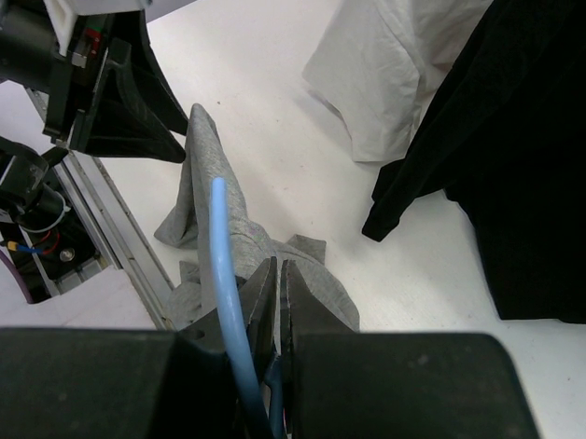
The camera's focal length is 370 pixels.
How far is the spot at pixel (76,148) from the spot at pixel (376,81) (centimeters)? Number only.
32.2

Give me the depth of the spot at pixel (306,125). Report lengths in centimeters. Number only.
58.9

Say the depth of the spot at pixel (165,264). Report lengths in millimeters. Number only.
494

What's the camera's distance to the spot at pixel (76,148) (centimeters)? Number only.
26.6

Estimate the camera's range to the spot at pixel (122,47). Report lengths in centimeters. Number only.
21.8

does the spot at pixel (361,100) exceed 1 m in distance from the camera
No.

